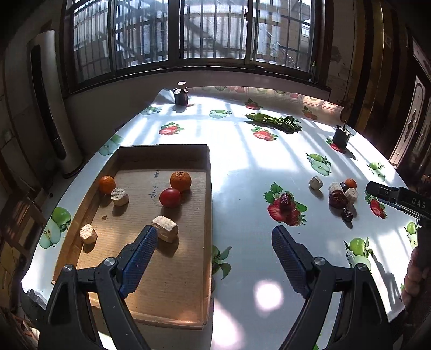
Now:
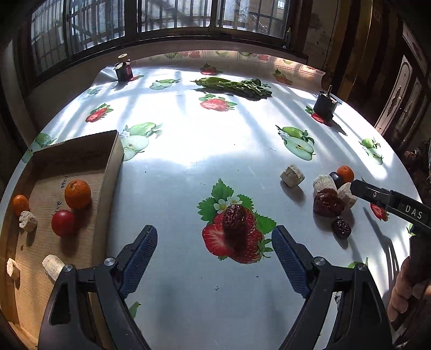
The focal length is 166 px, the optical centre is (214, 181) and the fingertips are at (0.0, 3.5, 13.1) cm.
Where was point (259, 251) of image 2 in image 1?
[299, 220]
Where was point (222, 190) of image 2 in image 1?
[276, 188]
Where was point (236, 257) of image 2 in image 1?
[286, 222]
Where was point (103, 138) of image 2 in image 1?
[195, 149]
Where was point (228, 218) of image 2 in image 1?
[283, 199]
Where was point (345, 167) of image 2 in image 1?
[350, 179]
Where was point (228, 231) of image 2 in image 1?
[282, 207]
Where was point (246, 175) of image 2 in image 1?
[288, 181]
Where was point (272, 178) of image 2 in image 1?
[304, 184]
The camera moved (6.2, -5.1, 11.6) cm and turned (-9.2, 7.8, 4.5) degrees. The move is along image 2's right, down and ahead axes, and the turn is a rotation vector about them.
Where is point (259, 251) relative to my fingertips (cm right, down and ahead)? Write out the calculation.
In image 1: (299, 220)
Lens distortion: large, but it mostly cancels out here
With the camera's turn undone = (299, 220) rotated by (9.2, -7.8, -4.5) degrees = (272, 186)
Shift in y = 186 - 251 = -65 px
Pixels from centre = 186 - 181 = 5 px
Depth = (focal length × move down - pixels from centre × move ahead) / shift = (166 × (-5.1) - 5 × 11.6) / (-65) = (-846.6 - 58) / (-65) = -904.6 / (-65) = 13.9 cm
Right of the camera ≈ 4.1 cm
Down from the camera ≈ 6.5 cm
From the fingertips = (right, down, depth) - fingertips = (4.1, 6.5, 13.9) - (0.0, 3.5, 13.1) = (4.1, 3.0, 0.8) cm
Between the fingers? no
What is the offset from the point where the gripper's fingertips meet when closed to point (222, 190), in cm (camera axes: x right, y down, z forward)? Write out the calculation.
In image 1: (276, 188)
Lens distortion: small
With the camera's turn undone = (276, 188) rotated by (9.2, -7.8, -4.5) degrees = (251, 158)
Shift in y = 158 - 190 = -32 px
Pixels from centre = 158 - 181 = -23 px
Depth = (focal length × move down - pixels from centre × move ahead) / shift = (166 × (-5.1) - (-23) × 11.6) / (-32) = (-846.6 - (-266.8)) / (-32) = -579.8 / (-32) = 18.1 cm
Right of the camera = (x - centre x) × depth / focal length = (222 - 214) × 18.1 / 166 = 0.9 cm
Down from the camera = (y - centre y) × depth / focal length = (190 - 181) × 18.1 / 166 = 1.0 cm
From the fingertips = (right, down, depth) - fingertips = (0.9, 1.0, 18.1) - (0.0, 3.5, 13.1) = (0.9, -2.5, 5.0) cm
Between the fingers? no
